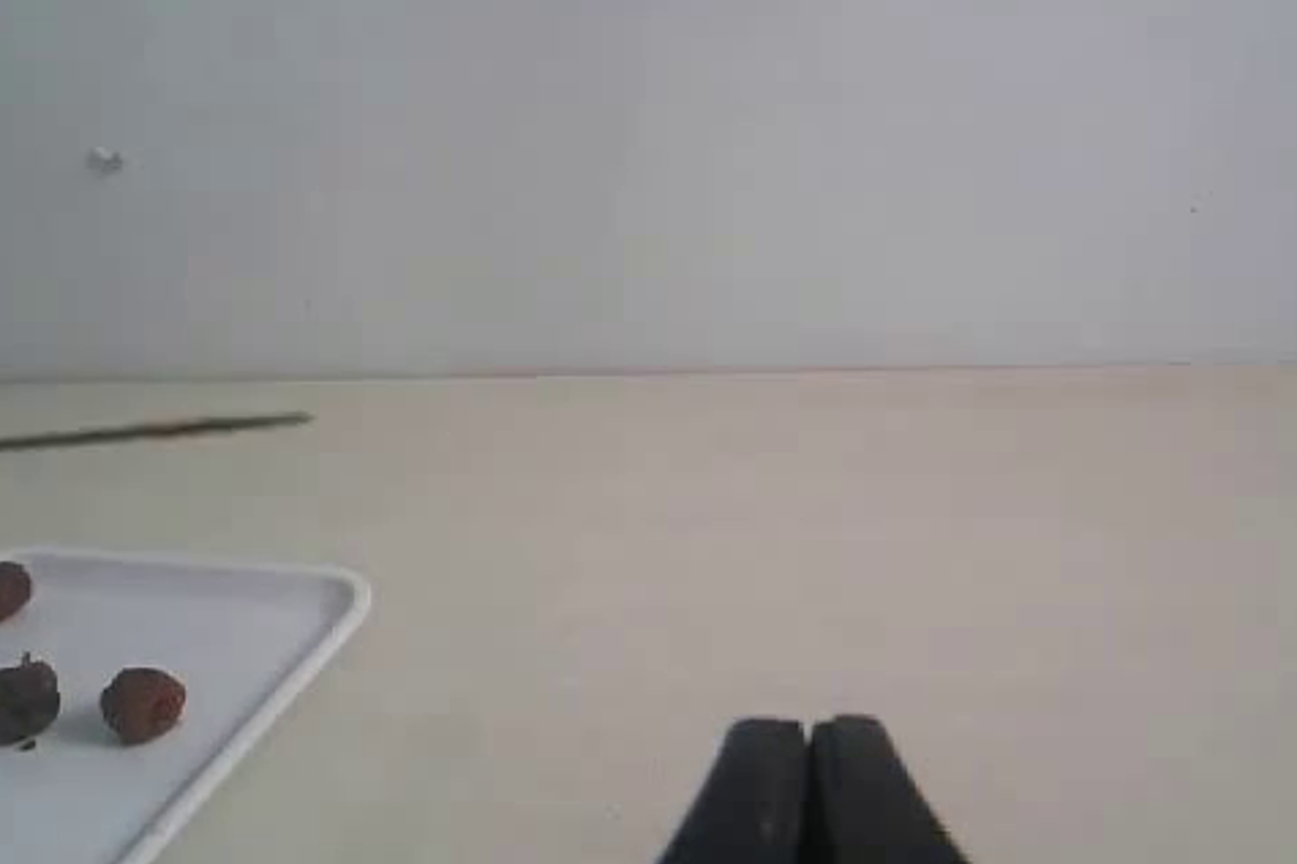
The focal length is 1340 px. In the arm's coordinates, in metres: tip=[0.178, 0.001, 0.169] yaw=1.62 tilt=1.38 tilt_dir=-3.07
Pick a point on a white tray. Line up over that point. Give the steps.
White tray: pixel (39, 835)
Spot straight below the gripper: below the image
Error right in the image ≈ -0.249 m
Error up in the image ≈ 0.211 m
Image right, in the arm's axes = (cos(yaw), sin(yaw)) = (cos(1.62), sin(1.62)) = (-0.049, 0.999)
Image up, in the arm's axes = (-sin(yaw), cos(yaw)) = (-0.999, -0.049)
Move = error right × image right + error up × image up = -0.249 × (-0.049, 0.999) + 0.211 × (-0.999, -0.049) = (-0.199, -0.259) m
New position = tip + move = (0.178, 0.001) + (-0.199, -0.259) = (-0.021, -0.258) m
Length of the move = √((-0.199)² + (-0.259)²) = 0.327 m
Lined up to begin with (within 0.02 m)? 0.327 ≥ 0.02, so no
